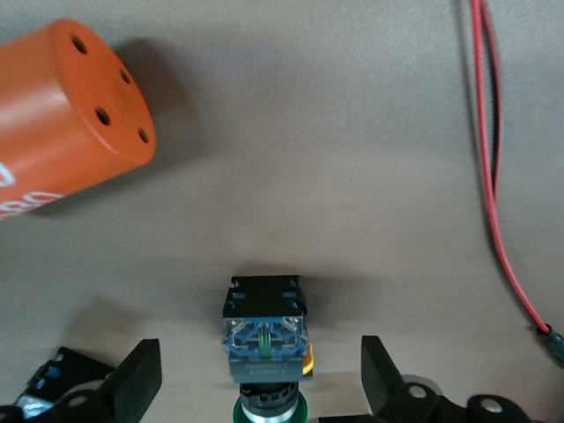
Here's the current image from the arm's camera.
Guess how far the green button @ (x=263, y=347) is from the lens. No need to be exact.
about 14 cm
